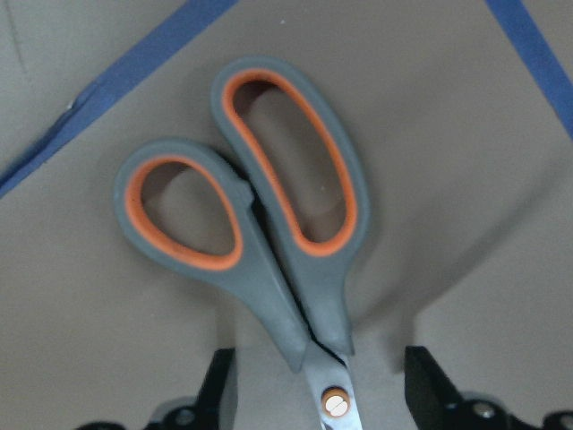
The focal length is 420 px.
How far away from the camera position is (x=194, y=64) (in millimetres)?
136

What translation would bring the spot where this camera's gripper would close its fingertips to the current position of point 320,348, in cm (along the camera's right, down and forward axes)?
(-0.1, -1.2, -1.7)

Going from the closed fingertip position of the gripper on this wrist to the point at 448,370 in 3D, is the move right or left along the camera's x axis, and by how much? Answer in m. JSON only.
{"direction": "right", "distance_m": 0.048}

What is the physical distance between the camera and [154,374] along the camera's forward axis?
0.152 metres

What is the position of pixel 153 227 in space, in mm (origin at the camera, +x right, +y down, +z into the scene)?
(-45, 4, 139)

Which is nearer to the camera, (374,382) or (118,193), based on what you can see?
(118,193)

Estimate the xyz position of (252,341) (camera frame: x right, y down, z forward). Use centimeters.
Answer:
(-1.3, 4.5, 15.1)

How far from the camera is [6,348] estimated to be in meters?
0.149

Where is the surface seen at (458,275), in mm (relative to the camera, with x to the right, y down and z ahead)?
(61, 21, 149)

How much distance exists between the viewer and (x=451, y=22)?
13.5cm

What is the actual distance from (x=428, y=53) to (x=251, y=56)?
5.8 centimetres

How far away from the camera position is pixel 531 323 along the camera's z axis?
0.152 meters

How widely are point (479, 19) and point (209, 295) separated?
13.0cm

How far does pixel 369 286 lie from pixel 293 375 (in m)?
0.044

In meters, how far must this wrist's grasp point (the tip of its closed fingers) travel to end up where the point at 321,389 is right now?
0.014

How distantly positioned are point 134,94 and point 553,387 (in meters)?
0.185

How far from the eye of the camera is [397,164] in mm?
142

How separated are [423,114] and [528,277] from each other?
0.070 meters

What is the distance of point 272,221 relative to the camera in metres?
0.137

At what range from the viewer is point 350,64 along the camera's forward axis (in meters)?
0.137

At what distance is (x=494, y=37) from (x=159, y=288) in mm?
142

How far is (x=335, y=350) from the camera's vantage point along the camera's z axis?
14.5 cm
